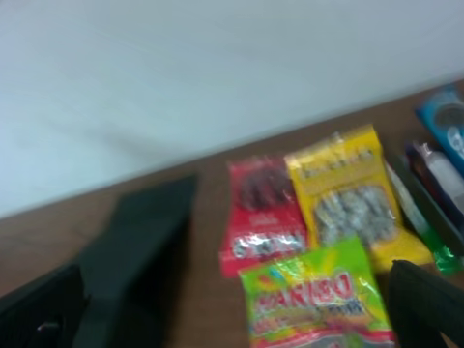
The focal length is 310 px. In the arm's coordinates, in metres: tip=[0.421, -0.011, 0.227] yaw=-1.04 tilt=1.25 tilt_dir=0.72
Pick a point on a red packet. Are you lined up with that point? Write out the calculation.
Red packet: pixel (267, 231)
Where the gripper would land if it went straight down: below the picture
Offset right in the picture ≈ -0.074 m
Offset up in the picture ≈ 0.166 m
Picture right, in the arm's axes = (cos(yaw), sin(yaw)) = (cos(-1.04), sin(-1.04)) = (0.506, -0.862)
Picture up, in the arm's axes = (-sin(yaw), cos(yaw)) = (0.862, 0.506)
Move = offset right × picture right + offset up × picture up = -0.074 × (0.506, -0.862) + 0.166 × (0.862, 0.506) = (0.106, 0.148) m
Target = tip + move = (0.421, -0.011) + (0.106, 0.148) = (0.527, 0.137) m
Distance to move = √(0.106² + 0.148²) = 0.182 m
Lined up (within 0.02 m)? 0.182 ≥ 0.02, so no
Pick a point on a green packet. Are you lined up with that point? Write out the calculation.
Green packet: pixel (314, 299)
Where the gripper would land if it went straight down: below the picture
Offset right in the picture ≈ -0.035 m
Offset up in the picture ≈ 0.083 m
Picture right, in the arm's axes = (cos(yaw), sin(yaw)) = (cos(-1.04), sin(-1.04)) = (0.506, -0.862)
Picture up, in the arm's axes = (-sin(yaw), cos(yaw)) = (0.862, 0.506)
Move = offset right × picture right + offset up × picture up = -0.035 × (0.506, -0.862) + 0.083 × (0.862, 0.506) = (0.054, 0.072) m
Target = tip + move = (0.421, -0.011) + (0.054, 0.072) = (0.475, 0.061) m
Distance to move = √(0.054² + 0.072²) = 0.090 m
Lined up (within 0.02 m)? 0.090 ≥ 0.02, so no
